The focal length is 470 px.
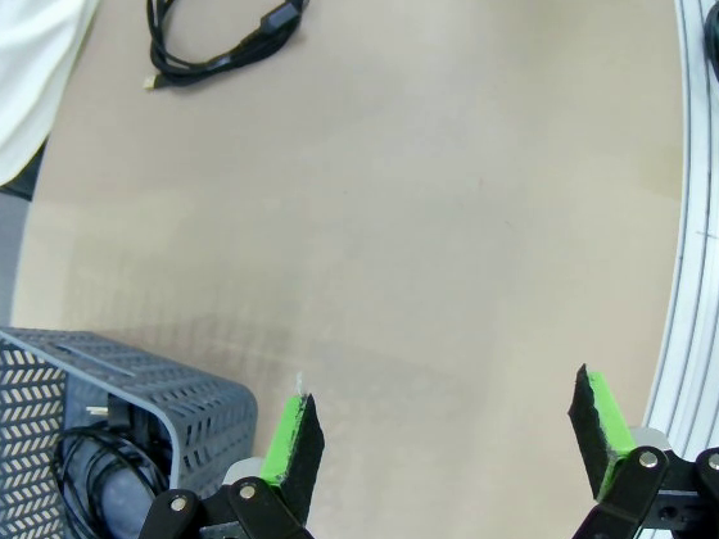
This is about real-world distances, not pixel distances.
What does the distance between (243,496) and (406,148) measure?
0.291 meters

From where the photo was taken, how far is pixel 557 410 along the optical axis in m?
0.303

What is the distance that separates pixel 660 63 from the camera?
302 mm

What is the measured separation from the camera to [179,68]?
1.202ft

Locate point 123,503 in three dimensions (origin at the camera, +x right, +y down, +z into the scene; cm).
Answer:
(-22.0, 22.2, 36.1)

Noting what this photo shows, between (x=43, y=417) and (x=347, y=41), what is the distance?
1.427ft

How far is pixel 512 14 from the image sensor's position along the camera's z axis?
0.329m

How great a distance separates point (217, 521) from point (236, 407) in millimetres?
237

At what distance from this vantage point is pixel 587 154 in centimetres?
31.1

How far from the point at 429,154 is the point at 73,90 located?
1.262ft

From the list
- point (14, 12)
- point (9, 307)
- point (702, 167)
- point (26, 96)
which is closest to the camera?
point (702, 167)

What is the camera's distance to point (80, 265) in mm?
391

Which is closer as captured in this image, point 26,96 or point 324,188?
point 324,188

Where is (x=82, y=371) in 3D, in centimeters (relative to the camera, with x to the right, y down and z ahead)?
(-16.4, 6.1, 23.8)

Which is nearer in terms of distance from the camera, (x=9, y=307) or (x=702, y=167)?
(x=702, y=167)

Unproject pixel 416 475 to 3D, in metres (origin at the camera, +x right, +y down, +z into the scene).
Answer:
(0.043, 0.151, 0.318)

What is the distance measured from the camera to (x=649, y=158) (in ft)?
0.988

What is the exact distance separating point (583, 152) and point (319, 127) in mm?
204

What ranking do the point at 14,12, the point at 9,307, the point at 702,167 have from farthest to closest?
the point at 9,307 → the point at 14,12 → the point at 702,167

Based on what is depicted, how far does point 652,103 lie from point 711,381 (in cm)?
22.2

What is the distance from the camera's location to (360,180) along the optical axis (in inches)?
13.49

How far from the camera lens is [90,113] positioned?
1.323 ft
